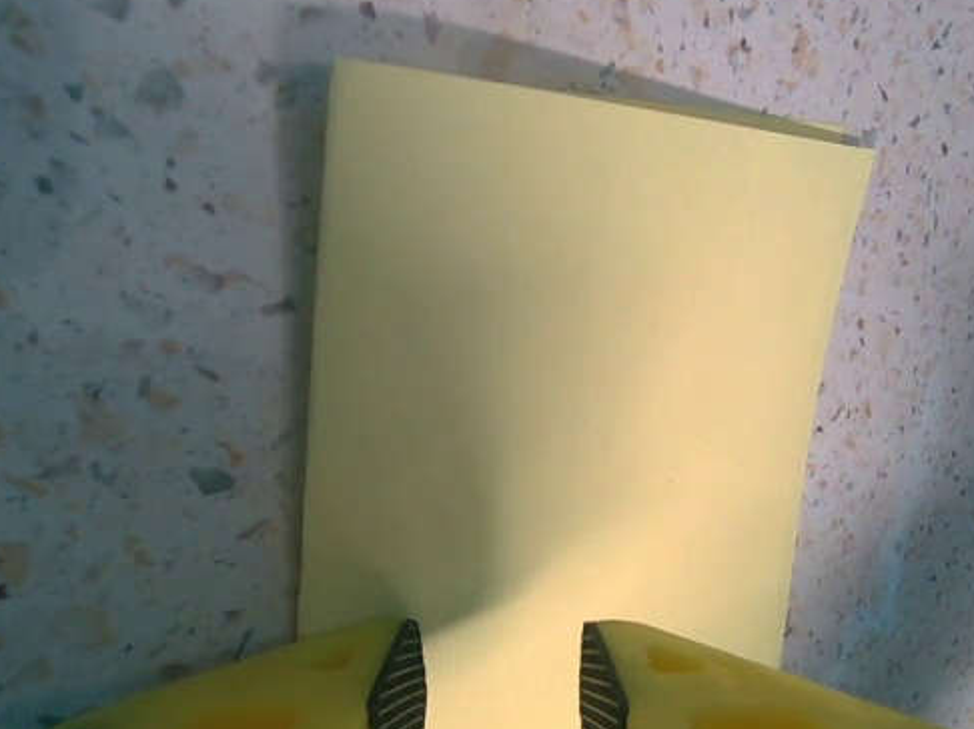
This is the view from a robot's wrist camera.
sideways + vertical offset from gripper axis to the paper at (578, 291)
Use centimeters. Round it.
1 to the right, 4 up
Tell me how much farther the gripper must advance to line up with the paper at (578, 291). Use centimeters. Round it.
2
